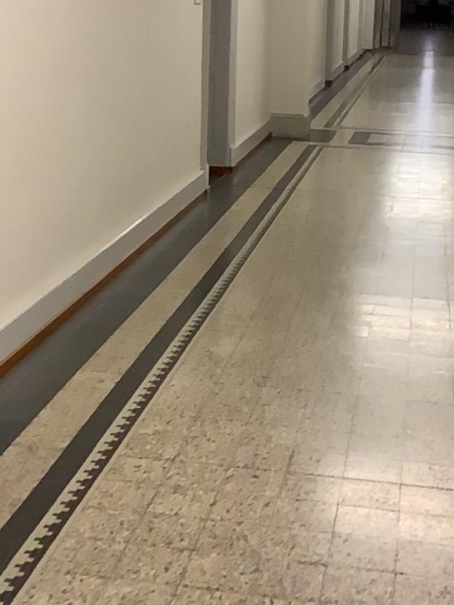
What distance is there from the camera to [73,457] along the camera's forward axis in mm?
4044

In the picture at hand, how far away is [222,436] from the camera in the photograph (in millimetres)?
4280

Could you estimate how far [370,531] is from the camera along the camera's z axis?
11.8ft

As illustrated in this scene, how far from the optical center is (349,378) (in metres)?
4.89

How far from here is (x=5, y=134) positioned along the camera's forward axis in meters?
4.68
